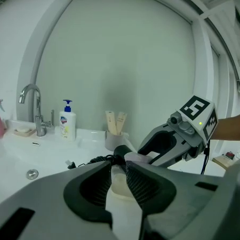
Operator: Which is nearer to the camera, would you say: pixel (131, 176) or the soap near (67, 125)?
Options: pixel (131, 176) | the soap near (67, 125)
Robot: pixel (131, 176)
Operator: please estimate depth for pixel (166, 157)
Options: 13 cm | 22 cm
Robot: 13 cm
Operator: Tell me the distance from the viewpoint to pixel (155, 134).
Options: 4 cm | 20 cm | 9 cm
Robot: 20 cm
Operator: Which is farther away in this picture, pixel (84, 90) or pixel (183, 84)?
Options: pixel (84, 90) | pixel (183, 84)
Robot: pixel (183, 84)
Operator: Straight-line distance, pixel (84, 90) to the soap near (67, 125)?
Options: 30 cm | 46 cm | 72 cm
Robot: 30 cm
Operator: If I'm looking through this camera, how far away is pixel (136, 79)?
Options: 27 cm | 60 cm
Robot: 60 cm
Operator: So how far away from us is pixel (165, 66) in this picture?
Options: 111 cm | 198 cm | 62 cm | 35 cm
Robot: 62 cm
